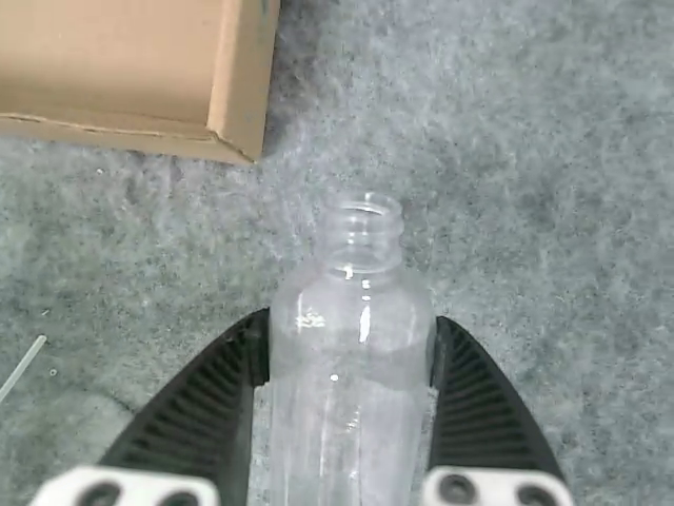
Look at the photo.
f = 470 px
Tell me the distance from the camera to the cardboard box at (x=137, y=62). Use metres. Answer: 0.186 meters
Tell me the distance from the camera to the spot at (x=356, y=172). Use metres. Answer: 0.187 meters
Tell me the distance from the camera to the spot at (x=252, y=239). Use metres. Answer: 0.188 meters
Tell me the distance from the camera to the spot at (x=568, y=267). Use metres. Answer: 0.188 meters
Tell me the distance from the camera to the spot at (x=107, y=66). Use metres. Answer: 0.186 meters
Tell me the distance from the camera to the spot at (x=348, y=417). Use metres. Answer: 0.137 meters
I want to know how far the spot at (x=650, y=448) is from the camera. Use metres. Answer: 0.192 meters
